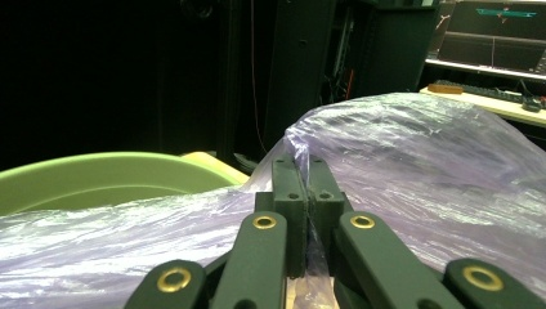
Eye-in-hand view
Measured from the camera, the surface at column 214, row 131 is 1.70 m away.
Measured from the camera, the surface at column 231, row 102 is 1.59 m away.
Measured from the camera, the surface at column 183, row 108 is 1.52 m away.
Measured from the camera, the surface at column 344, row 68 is 2.00 m away.
